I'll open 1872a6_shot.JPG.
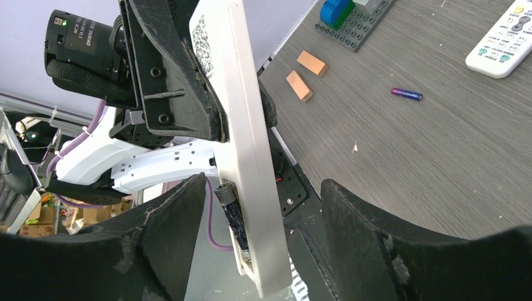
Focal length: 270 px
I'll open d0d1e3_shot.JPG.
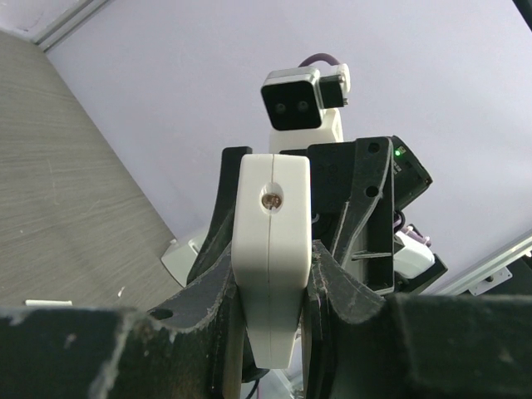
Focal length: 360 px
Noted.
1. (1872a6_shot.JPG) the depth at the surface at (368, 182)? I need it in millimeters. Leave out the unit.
408
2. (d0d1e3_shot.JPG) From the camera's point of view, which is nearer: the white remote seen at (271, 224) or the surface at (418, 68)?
white remote seen at (271, 224)
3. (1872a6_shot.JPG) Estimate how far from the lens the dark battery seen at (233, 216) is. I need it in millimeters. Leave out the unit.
142
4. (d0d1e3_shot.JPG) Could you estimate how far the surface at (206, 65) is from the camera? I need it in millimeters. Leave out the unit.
832
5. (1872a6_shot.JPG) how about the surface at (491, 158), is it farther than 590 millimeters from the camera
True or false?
false
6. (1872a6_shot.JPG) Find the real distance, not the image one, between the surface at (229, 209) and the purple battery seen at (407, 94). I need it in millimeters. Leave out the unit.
354
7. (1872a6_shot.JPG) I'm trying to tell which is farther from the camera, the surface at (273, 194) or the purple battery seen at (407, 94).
purple battery seen at (407, 94)
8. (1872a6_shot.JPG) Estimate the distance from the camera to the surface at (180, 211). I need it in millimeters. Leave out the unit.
106
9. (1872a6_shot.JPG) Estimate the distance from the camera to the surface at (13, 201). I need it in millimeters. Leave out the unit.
607
